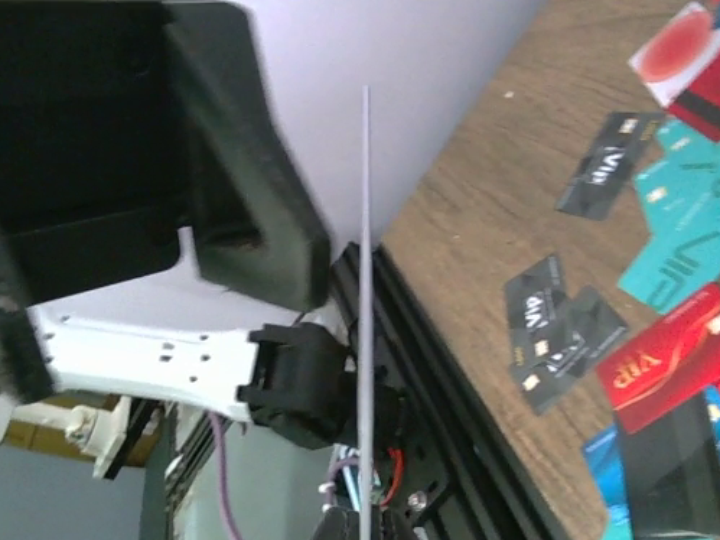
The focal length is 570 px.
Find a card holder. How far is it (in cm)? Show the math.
Pixel: (680, 501)
Edges: (656, 420), (689, 539)
Size in pixels = sqrt((689 - 656)**2 + (539 - 420)**2) = 123 px
Physical size ~ 6.4 cm
Distance = focal length * physical size / size in pixels = 570 * 6.4 / 123 = 29.7 cm
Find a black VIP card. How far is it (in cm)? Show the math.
Pixel: (603, 171)
Edges: (579, 215), (637, 112)
Size in pixels = sqrt((637 - 579)**2 + (215 - 112)**2) = 118 px
Physical size ~ 8.5 cm
Distance = focal length * physical size / size in pixels = 570 * 8.5 / 118 = 41.1 cm
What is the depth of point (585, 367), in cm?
37.2
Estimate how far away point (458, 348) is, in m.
0.486
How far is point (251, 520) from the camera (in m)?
0.691
